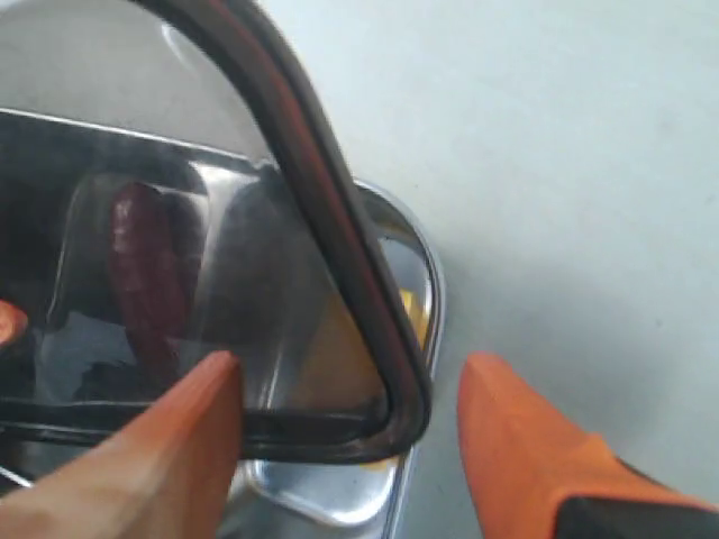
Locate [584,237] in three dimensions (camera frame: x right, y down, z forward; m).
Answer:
(0.084, -0.011, 0.206)

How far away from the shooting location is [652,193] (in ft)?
0.649

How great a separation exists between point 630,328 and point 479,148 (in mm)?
87

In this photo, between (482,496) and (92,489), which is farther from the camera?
(482,496)

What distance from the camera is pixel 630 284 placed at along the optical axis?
0.659ft

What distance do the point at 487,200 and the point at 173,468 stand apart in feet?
0.551

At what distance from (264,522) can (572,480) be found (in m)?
0.209

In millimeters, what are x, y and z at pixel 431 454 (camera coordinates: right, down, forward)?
(30, 75, 226)

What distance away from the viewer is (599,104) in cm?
20.3

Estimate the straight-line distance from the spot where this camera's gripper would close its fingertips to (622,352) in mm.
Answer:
127

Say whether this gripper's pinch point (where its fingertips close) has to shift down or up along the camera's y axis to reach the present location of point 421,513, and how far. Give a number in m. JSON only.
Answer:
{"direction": "down", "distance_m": 0.067}

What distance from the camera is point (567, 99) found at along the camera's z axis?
206 millimetres

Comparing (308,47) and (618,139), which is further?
(308,47)

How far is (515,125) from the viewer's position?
21.3cm

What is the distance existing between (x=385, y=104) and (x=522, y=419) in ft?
0.551

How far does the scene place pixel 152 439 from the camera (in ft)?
0.265

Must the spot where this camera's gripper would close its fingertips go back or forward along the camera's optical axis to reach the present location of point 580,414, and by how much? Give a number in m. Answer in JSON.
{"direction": "forward", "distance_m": 0.088}

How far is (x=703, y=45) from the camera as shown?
0.192m

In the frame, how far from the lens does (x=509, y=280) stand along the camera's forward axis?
0.215 m

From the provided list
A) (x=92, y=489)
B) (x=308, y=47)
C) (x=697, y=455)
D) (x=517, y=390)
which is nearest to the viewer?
(x=92, y=489)

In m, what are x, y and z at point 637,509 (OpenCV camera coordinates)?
(0.034, 0.029, 0.067)

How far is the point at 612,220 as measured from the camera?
202mm

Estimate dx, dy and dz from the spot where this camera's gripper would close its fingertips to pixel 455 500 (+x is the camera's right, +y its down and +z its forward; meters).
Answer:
(0.040, 0.060, 0.103)

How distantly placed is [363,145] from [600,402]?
0.136m

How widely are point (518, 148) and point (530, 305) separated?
6.1 centimetres

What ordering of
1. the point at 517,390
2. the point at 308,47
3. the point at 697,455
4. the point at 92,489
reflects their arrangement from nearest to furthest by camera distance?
the point at 92,489
the point at 517,390
the point at 697,455
the point at 308,47

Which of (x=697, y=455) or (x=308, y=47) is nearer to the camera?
(x=697, y=455)
